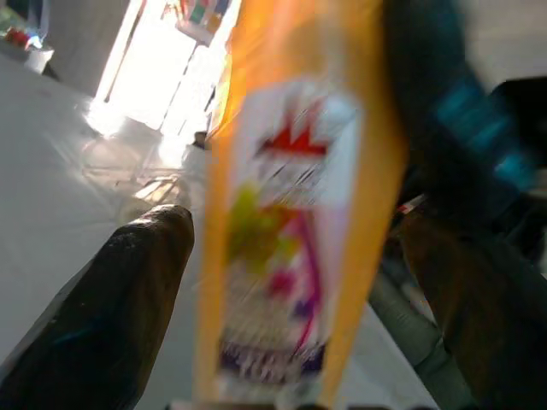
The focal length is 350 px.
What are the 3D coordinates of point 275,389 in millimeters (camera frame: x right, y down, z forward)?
(0, 64, 119)

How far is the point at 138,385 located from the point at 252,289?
1.93 inches

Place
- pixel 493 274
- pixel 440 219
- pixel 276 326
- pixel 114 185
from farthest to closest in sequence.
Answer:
pixel 114 185 → pixel 276 326 → pixel 440 219 → pixel 493 274

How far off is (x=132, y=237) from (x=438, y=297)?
71 mm

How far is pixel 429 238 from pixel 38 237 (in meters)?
0.322

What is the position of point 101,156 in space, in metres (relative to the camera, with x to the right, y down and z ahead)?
(-0.258, -0.070, 0.511)

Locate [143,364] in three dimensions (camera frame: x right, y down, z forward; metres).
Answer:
(-0.025, 0.031, 0.066)

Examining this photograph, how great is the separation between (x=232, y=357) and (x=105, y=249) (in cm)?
6.8

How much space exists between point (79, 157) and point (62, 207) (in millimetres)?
146

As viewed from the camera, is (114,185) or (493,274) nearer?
(493,274)

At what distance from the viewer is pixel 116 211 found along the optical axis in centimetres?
39.9

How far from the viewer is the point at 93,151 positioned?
0.513 m

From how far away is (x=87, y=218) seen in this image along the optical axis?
359 mm

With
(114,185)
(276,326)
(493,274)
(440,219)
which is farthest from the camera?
(114,185)

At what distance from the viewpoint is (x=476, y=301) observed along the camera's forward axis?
0.069m

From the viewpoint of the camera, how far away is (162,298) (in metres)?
0.074

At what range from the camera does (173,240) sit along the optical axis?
8.4 cm

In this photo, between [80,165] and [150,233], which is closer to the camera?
[150,233]

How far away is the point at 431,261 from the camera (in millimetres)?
86

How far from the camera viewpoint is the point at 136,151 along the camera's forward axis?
606mm

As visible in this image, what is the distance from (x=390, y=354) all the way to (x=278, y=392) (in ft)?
1.227

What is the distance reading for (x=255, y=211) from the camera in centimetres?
10.0

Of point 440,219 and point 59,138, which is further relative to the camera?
point 59,138
